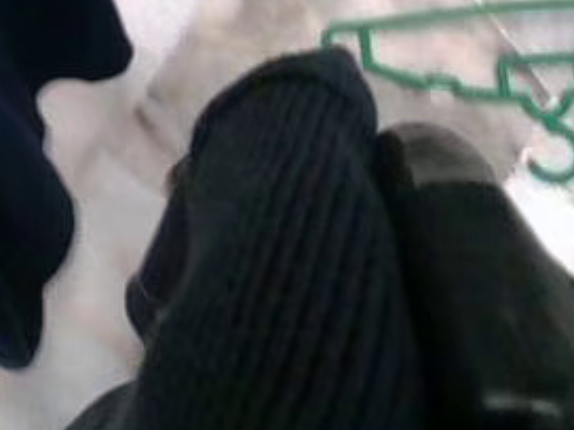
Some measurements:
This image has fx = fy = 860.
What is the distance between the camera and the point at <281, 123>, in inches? 3.0 in
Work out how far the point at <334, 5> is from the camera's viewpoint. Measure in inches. 31.9 in
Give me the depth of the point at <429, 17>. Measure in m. 0.807 m
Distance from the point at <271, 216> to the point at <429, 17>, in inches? 30.5 in
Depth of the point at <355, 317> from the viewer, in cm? 6.2 cm
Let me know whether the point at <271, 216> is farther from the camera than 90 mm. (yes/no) no
